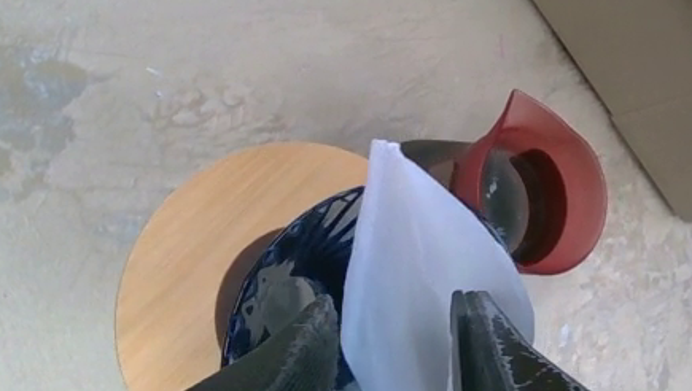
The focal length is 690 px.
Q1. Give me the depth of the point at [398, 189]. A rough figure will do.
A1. Roughly 16 centimeters from the viewpoint.

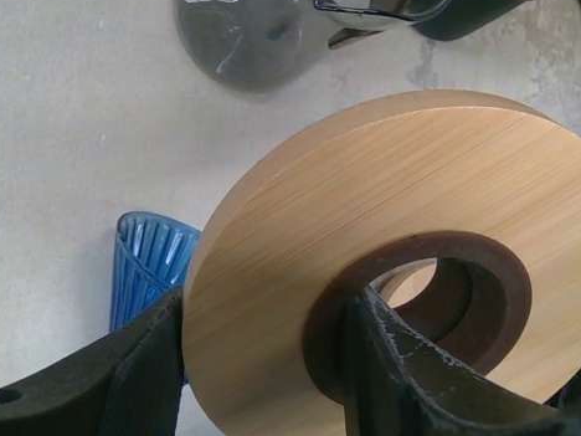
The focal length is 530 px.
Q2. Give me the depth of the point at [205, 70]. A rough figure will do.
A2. Roughly 30 centimeters from the viewpoint.

